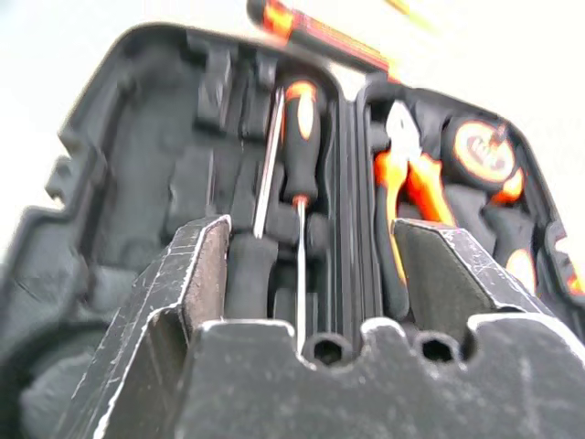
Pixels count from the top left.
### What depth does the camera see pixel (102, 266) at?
about 15.7 cm

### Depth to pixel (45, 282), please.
about 14.1 cm

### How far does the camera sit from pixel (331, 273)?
about 17.8 cm

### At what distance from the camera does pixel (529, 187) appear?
about 24.7 cm

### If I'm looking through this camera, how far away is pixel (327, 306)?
about 17.0 cm

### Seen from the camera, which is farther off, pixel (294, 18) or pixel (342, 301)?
pixel (294, 18)

